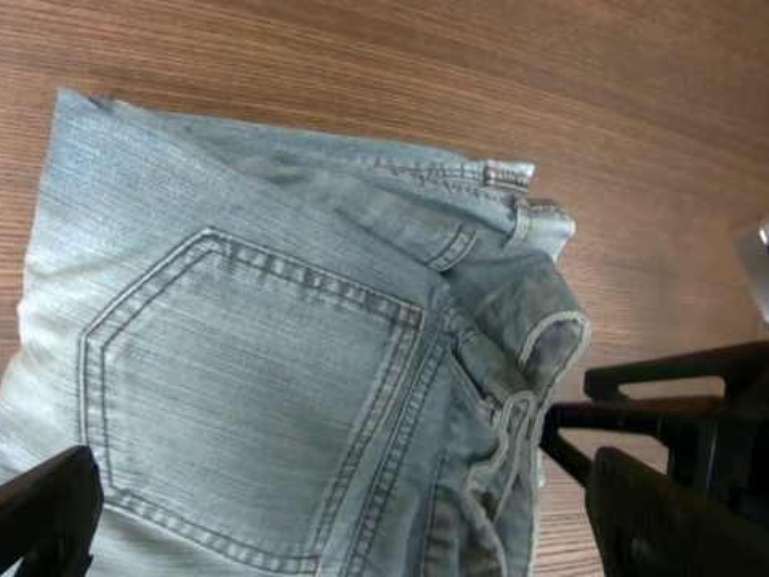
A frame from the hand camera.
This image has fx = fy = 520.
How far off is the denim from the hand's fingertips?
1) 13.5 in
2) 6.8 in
2
